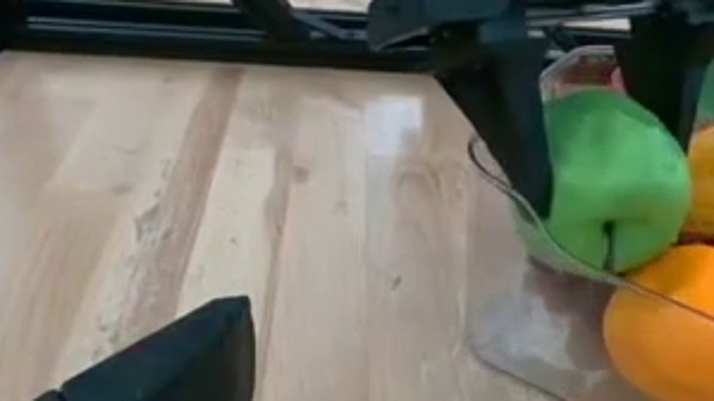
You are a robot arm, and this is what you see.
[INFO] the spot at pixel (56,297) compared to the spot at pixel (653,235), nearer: the spot at pixel (653,235)
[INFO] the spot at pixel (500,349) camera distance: 37.4 cm
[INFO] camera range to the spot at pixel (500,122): 29.9 cm
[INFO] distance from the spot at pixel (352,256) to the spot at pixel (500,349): 10.0 cm
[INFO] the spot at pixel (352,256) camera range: 42.9 cm
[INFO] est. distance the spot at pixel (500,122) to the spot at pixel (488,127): 0.9 cm
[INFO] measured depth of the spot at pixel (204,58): 61.9 cm
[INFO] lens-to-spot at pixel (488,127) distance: 30.8 cm
